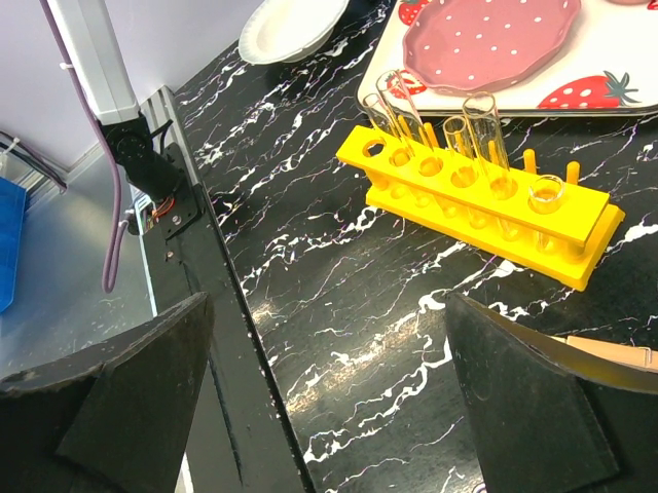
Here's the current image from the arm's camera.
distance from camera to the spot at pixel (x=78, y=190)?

0.804 m

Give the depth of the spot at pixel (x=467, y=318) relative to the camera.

0.126 m

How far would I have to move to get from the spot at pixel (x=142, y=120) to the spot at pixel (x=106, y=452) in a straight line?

0.555 m

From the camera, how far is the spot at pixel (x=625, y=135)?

0.370 m

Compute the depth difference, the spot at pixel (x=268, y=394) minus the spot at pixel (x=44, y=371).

0.339 m

